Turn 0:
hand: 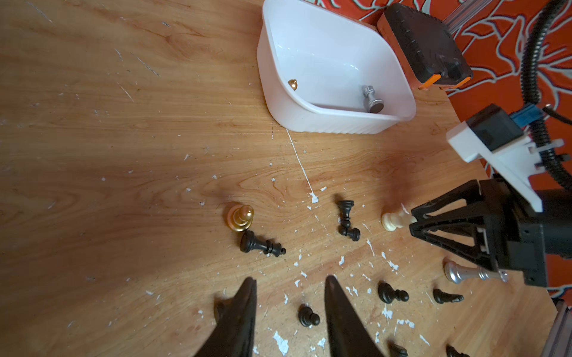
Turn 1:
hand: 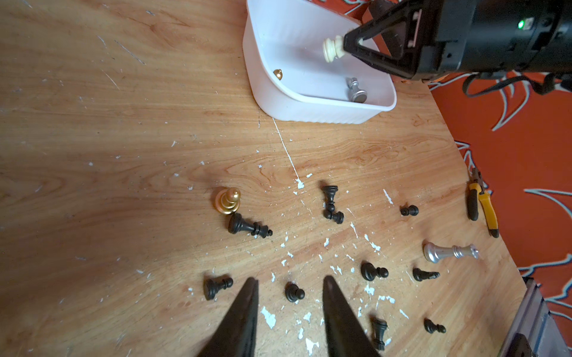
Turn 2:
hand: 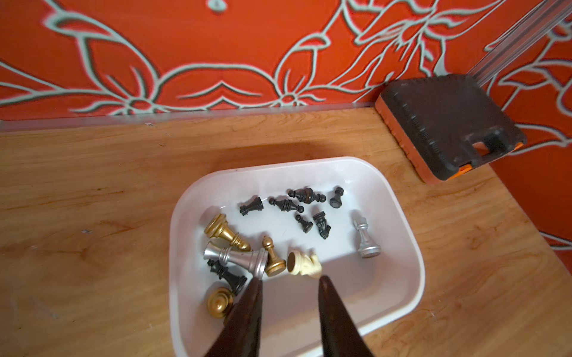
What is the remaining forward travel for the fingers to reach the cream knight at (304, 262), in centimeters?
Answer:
about 10.0 centimeters
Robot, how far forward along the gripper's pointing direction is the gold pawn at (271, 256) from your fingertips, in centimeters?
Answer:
about 9.8 centimeters
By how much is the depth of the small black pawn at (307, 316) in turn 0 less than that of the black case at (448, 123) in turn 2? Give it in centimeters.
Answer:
16.6 centimeters
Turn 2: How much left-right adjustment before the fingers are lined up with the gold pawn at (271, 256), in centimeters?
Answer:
left: 2.0 centimeters
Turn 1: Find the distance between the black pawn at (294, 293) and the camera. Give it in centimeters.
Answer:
about 20.3 centimeters
